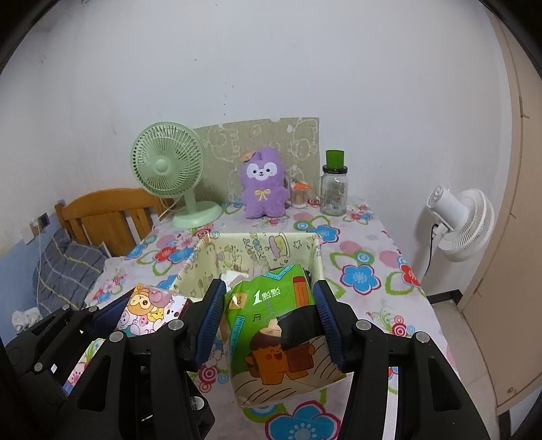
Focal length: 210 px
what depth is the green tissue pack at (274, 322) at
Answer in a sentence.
Judging by eye, the green tissue pack at (274, 322) is 94 millimetres from the camera.
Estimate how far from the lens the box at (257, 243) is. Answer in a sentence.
The camera is separated from the box at (257, 243) by 348 millimetres.
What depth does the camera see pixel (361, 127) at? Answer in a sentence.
The depth at pixel (361, 127) is 573 millimetres.
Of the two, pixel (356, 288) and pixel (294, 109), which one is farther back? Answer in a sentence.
Given pixel (356, 288) and pixel (294, 109), the farther one from the lens is pixel (294, 109).
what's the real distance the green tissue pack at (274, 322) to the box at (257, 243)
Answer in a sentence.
Taking depth into account, the green tissue pack at (274, 322) and the box at (257, 243) are 256 millimetres apart.
